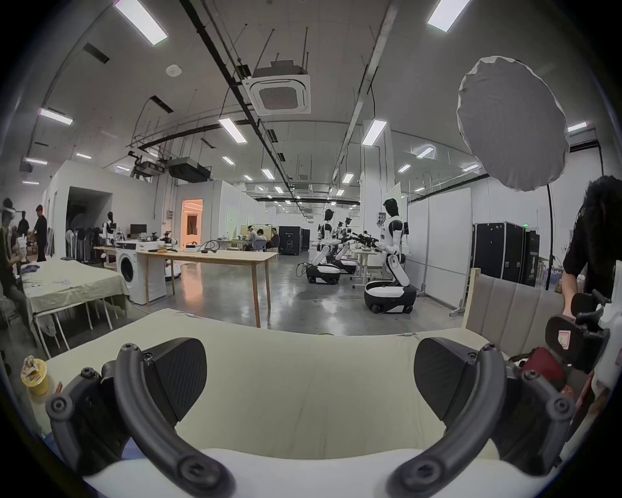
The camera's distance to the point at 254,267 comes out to 6 feet.
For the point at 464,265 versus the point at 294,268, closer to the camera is the point at 464,265.
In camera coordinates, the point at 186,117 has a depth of 14 feet.
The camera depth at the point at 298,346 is 3 feet.
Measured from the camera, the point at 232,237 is 24 feet away.
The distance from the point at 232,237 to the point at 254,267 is 21 feet.
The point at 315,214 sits 29 feet from the camera.
